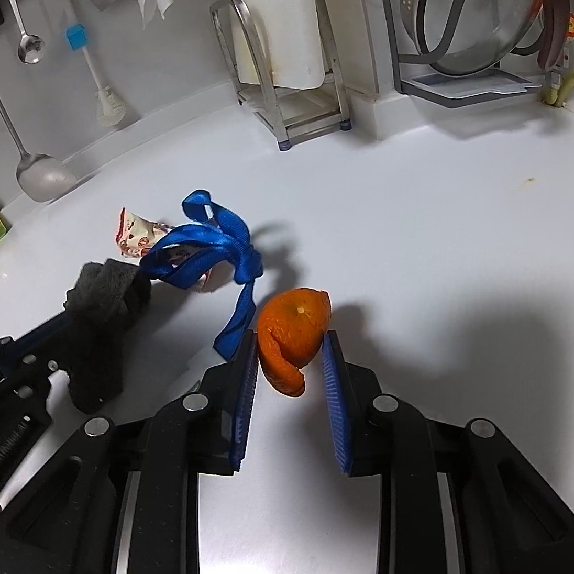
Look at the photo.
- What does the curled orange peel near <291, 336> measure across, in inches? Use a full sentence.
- The curled orange peel near <291, 336> is approximately 1.0 inches in width.
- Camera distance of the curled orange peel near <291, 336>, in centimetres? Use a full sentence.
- The z-distance from the camera to the curled orange peel near <291, 336> is 10.9 centimetres.
